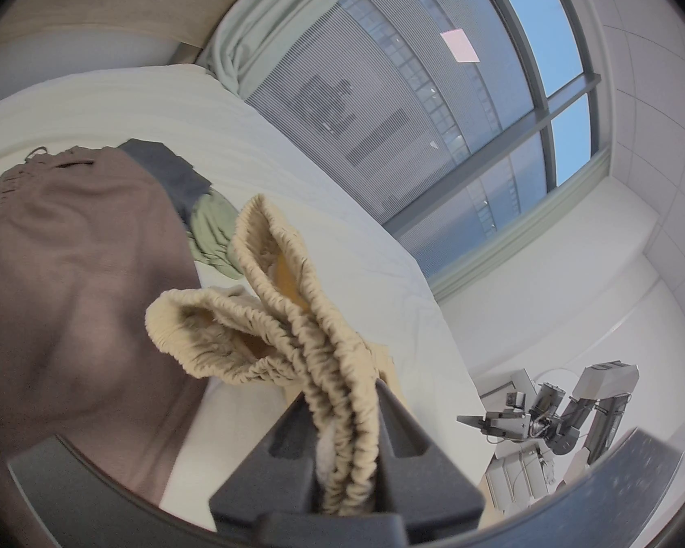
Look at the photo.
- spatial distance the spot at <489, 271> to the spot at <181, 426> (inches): 95.5
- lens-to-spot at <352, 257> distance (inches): 25.0
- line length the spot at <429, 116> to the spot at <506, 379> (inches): 95.1
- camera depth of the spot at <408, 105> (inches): 39.2
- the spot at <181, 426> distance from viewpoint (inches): 4.7
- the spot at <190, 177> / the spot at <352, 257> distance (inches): 18.8
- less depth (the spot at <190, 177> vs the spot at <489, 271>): spot at <190, 177>
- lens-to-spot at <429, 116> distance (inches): 41.6
